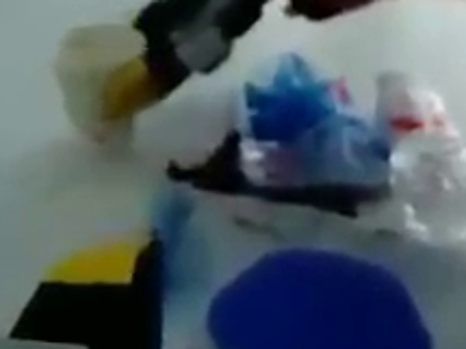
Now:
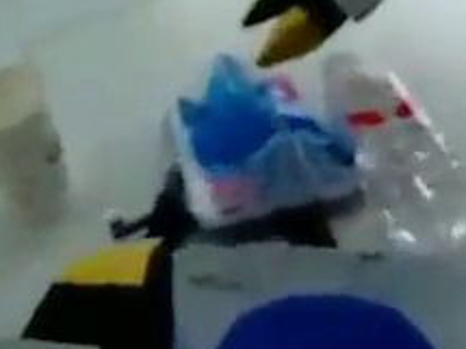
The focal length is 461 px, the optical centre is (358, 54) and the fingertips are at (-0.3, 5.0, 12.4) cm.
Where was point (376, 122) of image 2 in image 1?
[414, 129]
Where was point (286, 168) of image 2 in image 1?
[330, 154]
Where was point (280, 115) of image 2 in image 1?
[335, 111]
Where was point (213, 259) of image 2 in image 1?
[251, 208]
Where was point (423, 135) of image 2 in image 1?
[452, 145]
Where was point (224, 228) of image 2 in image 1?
[265, 188]
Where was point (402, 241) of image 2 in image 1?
[416, 232]
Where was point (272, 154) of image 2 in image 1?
[320, 141]
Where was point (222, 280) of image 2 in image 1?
[257, 224]
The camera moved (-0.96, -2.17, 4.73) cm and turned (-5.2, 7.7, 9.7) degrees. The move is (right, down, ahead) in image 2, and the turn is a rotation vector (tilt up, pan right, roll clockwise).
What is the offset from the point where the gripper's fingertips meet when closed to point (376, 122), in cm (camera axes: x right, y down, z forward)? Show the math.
In image 1: (414, 129)
Lens distortion: small
With the camera's turn undone = (414, 129) rotated by (5.2, -7.7, -9.7) degrees = (360, 81)
Disparity in y = 81 − 122 = -41 px
Pixels from centre = 81 − 54 = 27 px
Depth = (focal length × move down − pixels from centre × move ahead) / disparity = (461 × (-2.17) − 27 × 4.73) / (-41) = (-1000.37 − 127.71) / (-41) = -1128.08 / (-41) = 27.5 cm
Right of the camera = (x − centre x) × depth / focal length = (376 − 358) × 27.5 / 461 = 1.1 cm
Down from the camera = (y − centre y) × depth / focal length = (122 − 54) × 27.5 / 461 = 4.1 cm
From the fingertips = (right, down, depth) − fingertips = (1.1, 4.1, 27.5) − (-0.3, 5.0, 12.4) = (1.4, -0.9, 15.1) cm
Between the fingers? no
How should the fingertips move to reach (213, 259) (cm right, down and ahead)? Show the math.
In image 1: (251, 208)
Lens distortion: too large to triangulate
Estimated depth ≈ 19.8 cm
Right of the camera ≈ -7.0 cm
Down from the camera ≈ 9.8 cm
From the fingertips = (right, down, depth) − fingertips = (-7.0, 9.8, 19.8) − (-0.3, 5.0, 12.4) = (-6.7, 4.8, 7.4) cm
Between the fingers? no
